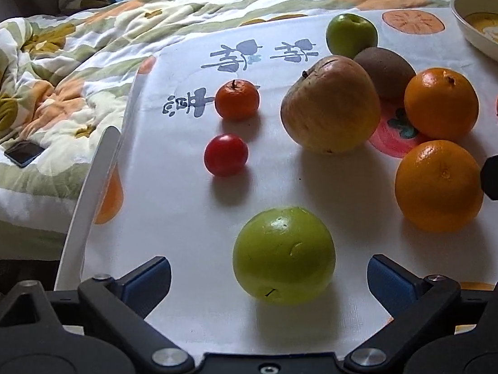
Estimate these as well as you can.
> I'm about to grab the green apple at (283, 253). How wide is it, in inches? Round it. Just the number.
2
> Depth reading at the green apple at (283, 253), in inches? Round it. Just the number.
6
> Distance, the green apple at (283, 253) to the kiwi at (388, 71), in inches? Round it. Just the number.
8
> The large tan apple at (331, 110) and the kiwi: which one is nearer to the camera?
large tan apple
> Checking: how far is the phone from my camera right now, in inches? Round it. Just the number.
26
